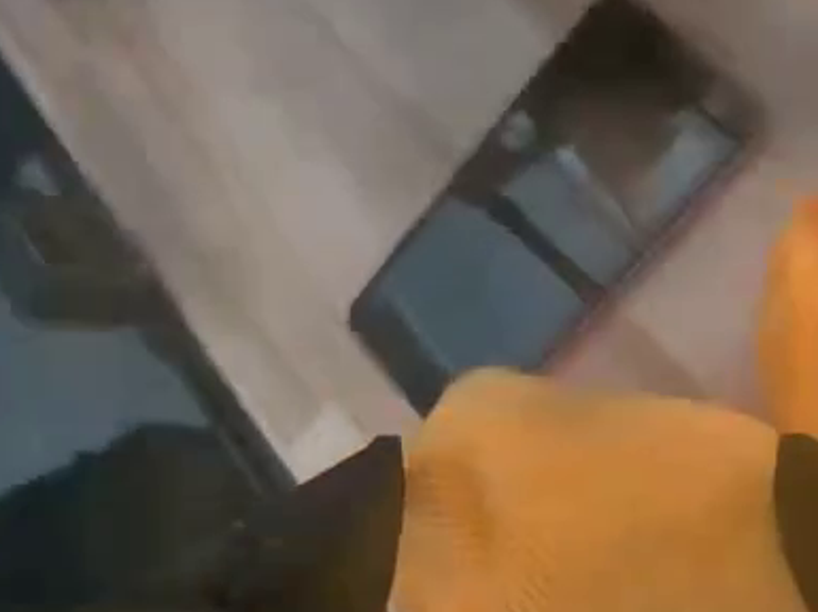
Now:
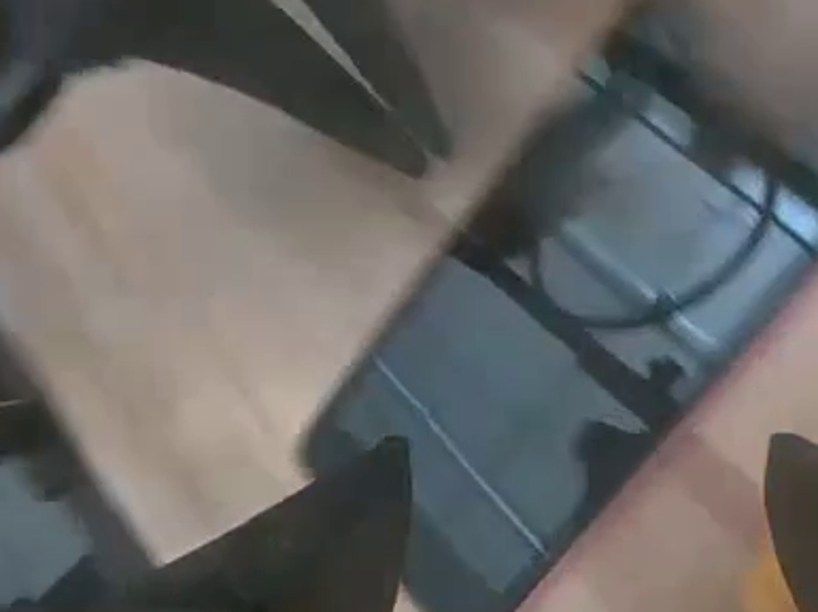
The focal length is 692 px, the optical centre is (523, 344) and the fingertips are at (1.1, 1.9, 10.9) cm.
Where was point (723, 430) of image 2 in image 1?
[644, 311]
